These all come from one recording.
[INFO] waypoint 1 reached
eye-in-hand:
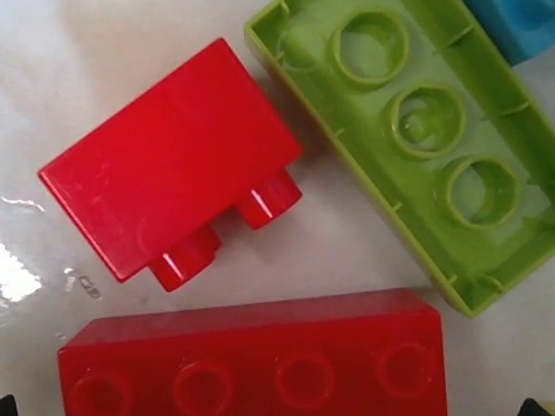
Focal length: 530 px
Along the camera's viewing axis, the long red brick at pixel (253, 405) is 8 cm out.
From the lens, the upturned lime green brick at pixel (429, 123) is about 10 cm away.
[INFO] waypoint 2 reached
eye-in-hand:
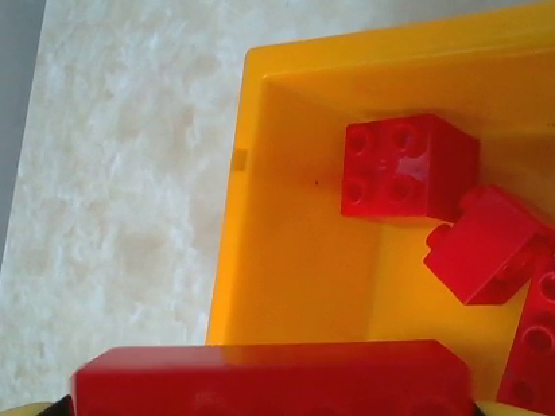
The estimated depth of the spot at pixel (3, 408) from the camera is 45 cm.
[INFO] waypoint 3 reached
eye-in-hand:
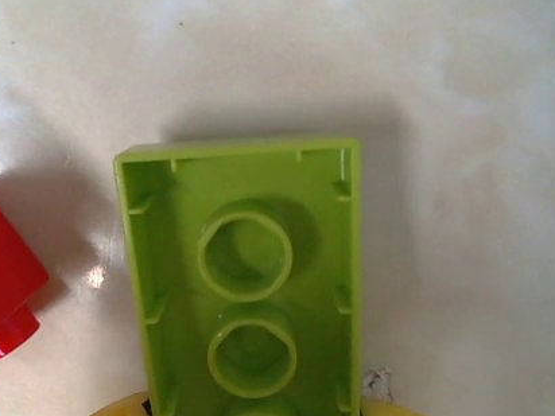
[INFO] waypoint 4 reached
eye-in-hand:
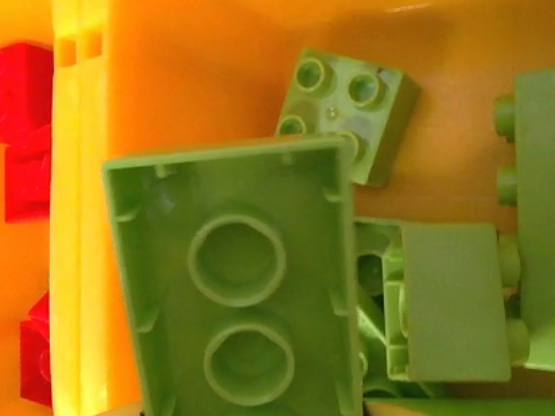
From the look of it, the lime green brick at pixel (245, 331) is 8 cm from the camera.
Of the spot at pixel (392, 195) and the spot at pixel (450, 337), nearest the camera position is the spot at pixel (450, 337).
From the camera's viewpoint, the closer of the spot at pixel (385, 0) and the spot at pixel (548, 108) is the spot at pixel (548, 108).
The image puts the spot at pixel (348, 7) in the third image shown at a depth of 8 cm.
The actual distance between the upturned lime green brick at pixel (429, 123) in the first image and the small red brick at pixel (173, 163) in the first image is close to 5 cm.
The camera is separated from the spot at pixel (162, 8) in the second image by 35 cm.
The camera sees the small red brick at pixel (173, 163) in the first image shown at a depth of 7 cm.
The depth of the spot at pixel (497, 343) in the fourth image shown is 11 cm.
